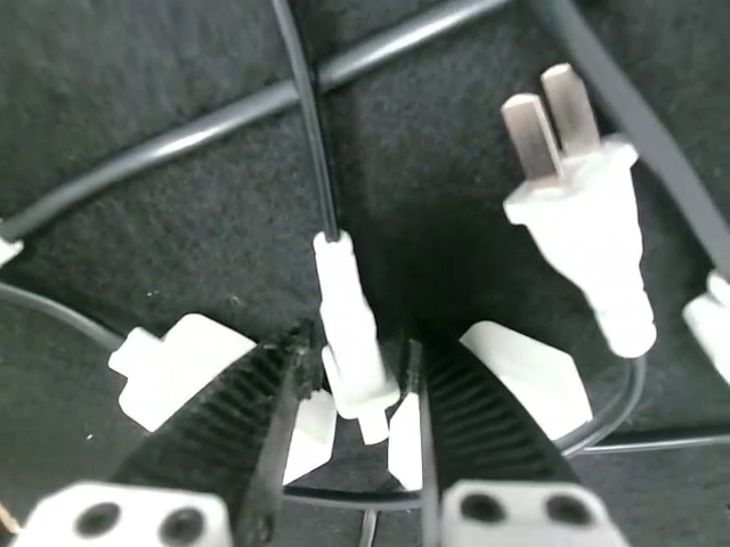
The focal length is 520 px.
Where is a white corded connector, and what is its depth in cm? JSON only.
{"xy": [574, 202], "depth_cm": 8.3}
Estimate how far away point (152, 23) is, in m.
0.085
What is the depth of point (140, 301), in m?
0.125
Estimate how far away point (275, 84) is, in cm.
9.0
